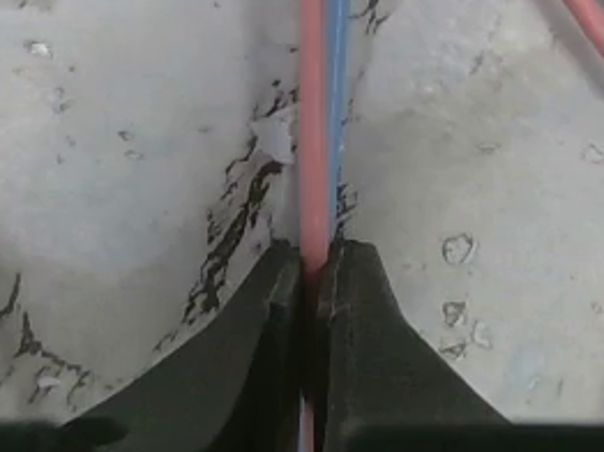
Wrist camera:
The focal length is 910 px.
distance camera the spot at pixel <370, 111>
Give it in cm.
15
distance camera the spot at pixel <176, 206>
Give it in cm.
15
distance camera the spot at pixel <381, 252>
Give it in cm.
15
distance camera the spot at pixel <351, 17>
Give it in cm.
14
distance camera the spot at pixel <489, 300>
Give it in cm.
16
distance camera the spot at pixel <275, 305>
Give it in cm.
11
